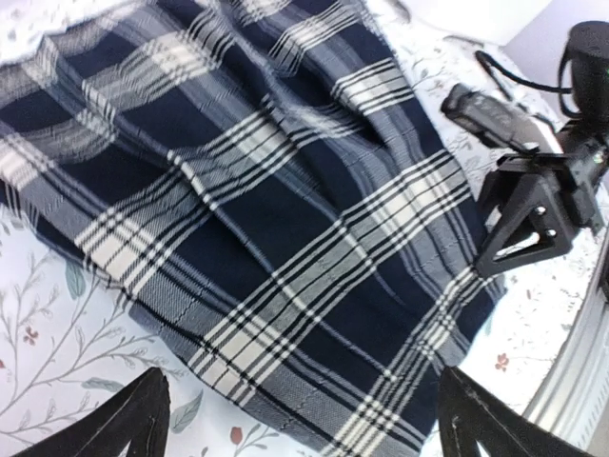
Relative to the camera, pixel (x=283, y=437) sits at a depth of 6.6 inches.
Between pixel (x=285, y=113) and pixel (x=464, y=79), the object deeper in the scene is pixel (x=464, y=79).
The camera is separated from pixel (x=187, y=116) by 7.0 inches.
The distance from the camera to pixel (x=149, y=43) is 6.9 inches.
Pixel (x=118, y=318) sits 6.7 inches from the camera.
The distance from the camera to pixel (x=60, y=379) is 5.6 inches.
